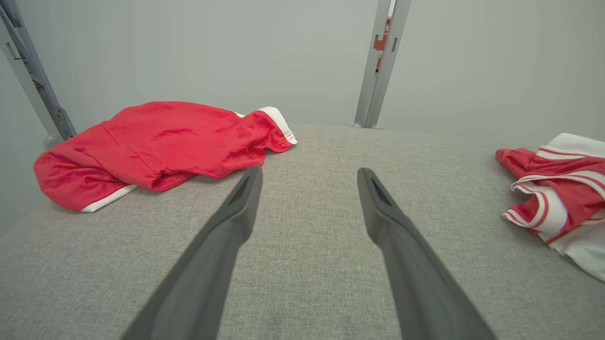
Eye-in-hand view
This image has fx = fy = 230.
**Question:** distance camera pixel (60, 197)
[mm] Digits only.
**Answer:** 218

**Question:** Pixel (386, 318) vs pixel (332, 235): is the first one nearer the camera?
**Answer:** Yes.

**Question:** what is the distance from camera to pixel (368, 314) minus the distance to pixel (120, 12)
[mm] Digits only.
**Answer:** -406

